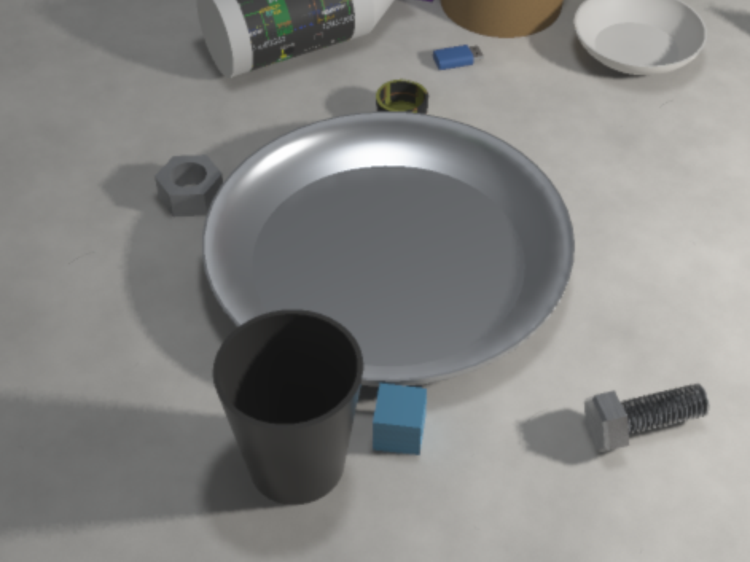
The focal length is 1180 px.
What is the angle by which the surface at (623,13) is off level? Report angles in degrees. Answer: 41°
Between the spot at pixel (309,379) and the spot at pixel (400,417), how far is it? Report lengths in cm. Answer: 5.4 centimeters
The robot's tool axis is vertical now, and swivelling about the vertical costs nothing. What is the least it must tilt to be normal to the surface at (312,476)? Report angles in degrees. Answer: 82°
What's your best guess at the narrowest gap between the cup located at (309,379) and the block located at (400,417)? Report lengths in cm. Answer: 1.3 centimeters
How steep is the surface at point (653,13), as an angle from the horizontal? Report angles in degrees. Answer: 44°
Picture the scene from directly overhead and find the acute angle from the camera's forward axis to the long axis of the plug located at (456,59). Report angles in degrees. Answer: 74°
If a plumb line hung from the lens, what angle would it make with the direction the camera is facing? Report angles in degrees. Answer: 42°
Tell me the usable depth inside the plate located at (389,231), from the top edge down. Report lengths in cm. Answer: 2.5 centimeters
